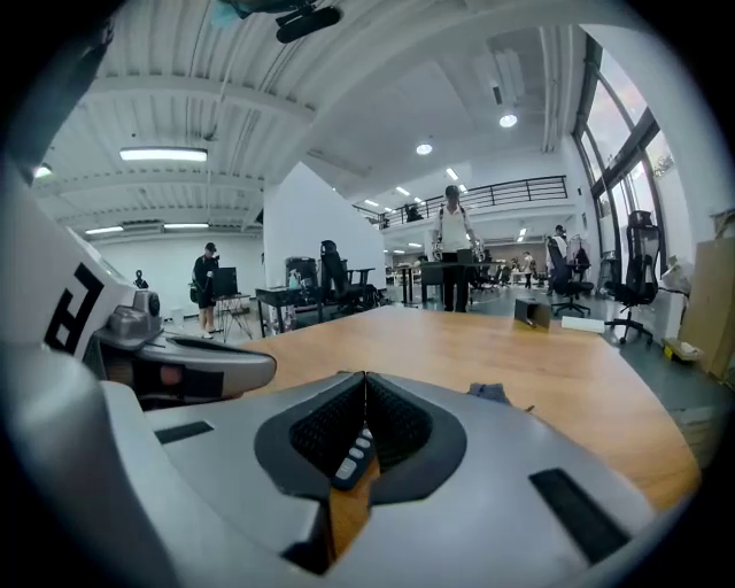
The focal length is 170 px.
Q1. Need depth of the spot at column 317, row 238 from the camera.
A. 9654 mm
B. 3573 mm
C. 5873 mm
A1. B

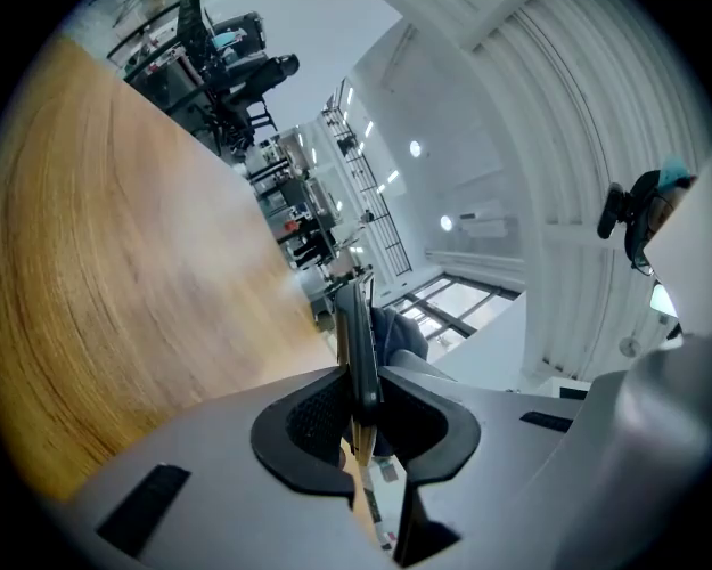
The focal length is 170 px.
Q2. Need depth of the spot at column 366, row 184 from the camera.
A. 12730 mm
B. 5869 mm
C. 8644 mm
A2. B

